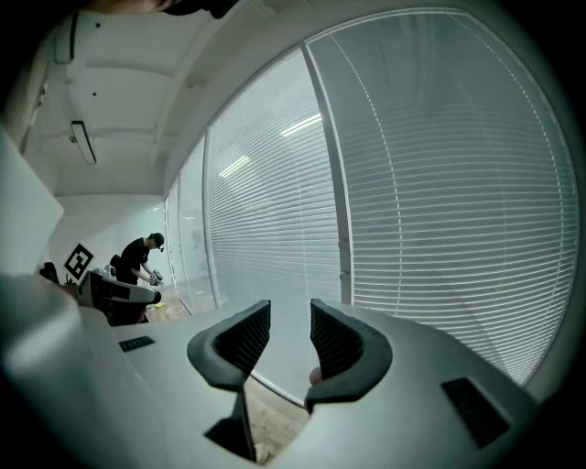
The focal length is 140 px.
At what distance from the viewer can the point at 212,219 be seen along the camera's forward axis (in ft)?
3.429

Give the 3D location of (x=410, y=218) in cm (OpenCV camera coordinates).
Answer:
(34.5, -4.1, 32.9)

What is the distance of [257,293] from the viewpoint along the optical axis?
759 mm

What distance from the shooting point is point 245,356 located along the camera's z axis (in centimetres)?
6.4

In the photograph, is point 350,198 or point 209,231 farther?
point 209,231

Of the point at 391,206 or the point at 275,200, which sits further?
the point at 275,200

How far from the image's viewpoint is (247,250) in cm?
78.3

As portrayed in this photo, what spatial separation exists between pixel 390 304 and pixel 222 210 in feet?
3.527

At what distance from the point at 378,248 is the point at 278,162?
549 mm

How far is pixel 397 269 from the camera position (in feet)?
1.168

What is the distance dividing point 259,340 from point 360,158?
51.6cm

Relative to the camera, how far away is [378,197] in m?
0.380

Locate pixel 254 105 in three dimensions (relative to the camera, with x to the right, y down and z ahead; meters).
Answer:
(-0.249, -0.827, 0.696)

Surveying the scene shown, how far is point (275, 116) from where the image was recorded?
0.601 meters

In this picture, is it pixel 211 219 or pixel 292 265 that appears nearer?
pixel 292 265

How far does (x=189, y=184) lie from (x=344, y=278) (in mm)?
1866

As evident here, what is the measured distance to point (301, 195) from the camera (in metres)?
0.549

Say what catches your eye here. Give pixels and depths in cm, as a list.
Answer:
- post (337, 182): 43.5 cm
